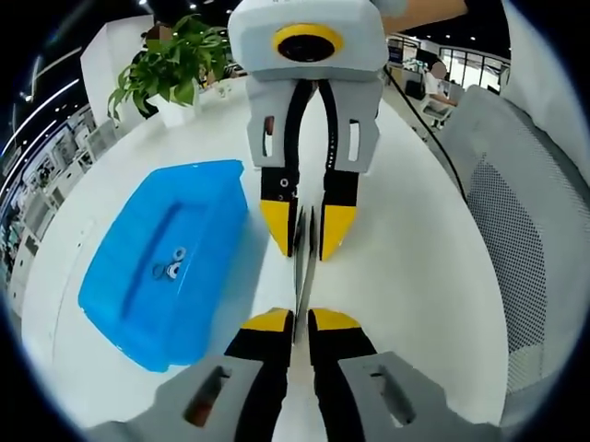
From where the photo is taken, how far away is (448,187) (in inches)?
7.83

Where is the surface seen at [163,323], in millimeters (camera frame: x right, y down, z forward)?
(-67, 50, 69)

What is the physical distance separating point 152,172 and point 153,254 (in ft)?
0.292

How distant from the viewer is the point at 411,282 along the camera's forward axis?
0.129 m

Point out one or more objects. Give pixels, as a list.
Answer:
- mesh chair [525, 250]

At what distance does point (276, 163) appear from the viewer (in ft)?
0.386

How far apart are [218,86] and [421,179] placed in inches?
25.79

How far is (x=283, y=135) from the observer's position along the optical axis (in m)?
0.111

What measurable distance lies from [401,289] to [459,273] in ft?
0.215

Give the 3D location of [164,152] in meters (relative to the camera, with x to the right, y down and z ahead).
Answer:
(-0.287, -0.148, 0.323)

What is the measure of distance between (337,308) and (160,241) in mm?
181

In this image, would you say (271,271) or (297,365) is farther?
(271,271)

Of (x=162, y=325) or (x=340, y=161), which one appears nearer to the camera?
(x=162, y=325)

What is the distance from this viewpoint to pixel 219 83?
0.446m

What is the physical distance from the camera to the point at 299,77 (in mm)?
91

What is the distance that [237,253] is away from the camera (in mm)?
157

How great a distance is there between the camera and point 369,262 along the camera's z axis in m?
0.144
